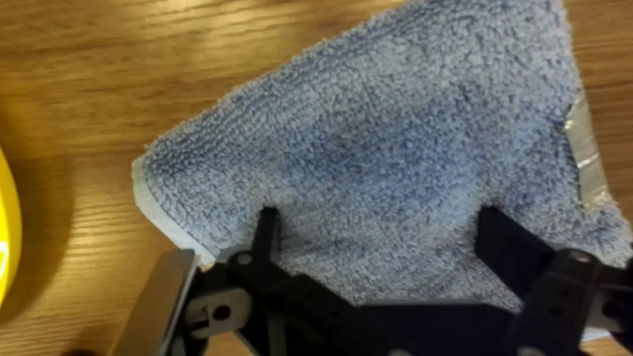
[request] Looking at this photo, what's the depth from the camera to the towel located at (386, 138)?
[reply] 5.9 in
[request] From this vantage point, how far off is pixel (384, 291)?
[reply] 6.6 in
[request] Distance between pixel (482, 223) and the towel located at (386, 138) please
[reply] 2.2 in
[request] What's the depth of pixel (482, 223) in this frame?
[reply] 6.0 in
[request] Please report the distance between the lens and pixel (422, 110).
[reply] 5.7 in
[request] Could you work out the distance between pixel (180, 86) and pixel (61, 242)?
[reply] 3.9 in
